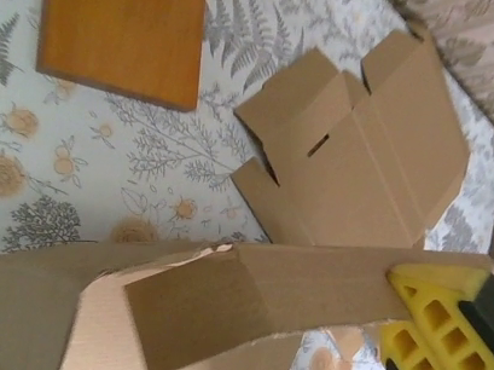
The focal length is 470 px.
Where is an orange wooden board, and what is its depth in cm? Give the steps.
Position in the image: (121, 28)
Opposite edges: (42, 15), (202, 29)
Apparent size = √((202 - 42)² + (29 - 15)²) = 161 px
Physical size ≈ 12.4 cm
Distance from the camera = focal length × physical size / apparent size = 470 × 12.4 / 161 = 36.2 cm
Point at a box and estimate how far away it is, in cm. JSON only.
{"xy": [186, 324], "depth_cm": 14.3}
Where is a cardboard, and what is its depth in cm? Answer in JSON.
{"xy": [368, 161], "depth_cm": 54.8}
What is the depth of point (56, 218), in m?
0.334
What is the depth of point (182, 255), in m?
0.151
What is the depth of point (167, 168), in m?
0.391
